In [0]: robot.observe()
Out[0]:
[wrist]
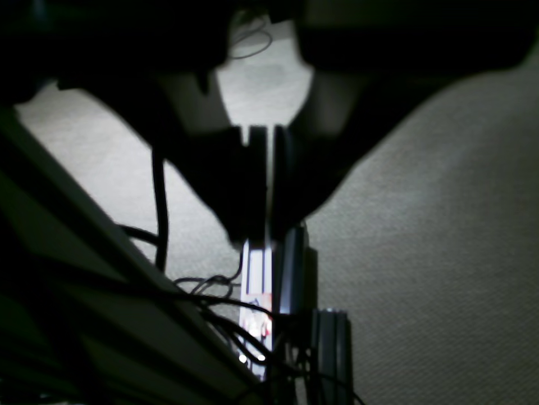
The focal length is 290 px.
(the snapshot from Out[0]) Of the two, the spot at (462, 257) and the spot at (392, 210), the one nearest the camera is the spot at (462, 257).
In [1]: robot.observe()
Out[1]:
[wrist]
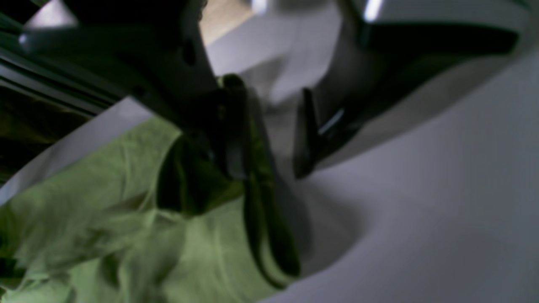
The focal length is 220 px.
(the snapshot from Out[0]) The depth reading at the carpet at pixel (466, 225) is 64.2 centimeters.
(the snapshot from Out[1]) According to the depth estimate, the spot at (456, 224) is 8.5 centimeters from the camera.
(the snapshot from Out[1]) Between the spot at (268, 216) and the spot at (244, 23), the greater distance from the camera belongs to the spot at (244, 23).
